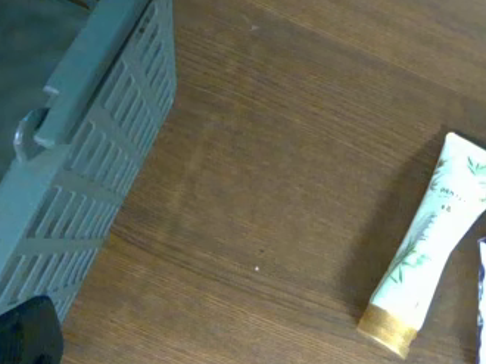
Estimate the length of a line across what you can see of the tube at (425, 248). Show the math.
Real size ≈ 20.5 cm
Edge pixels: (371, 337), (485, 152)
Size in pixels = √((485 - 371)² + (337 - 152)²) = 217 px
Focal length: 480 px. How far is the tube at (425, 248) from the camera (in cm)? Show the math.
Depth = focal length × real size / size in pixels = 480 × 20.5 / 217 = 45.3 cm
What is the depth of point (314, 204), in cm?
46.4
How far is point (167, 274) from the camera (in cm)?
43.6
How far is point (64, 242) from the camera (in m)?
0.30
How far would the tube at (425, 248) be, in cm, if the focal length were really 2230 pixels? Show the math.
Depth = focal length × real size / size in pixels = 2230 × 20.5 / 217 = 210.7 cm
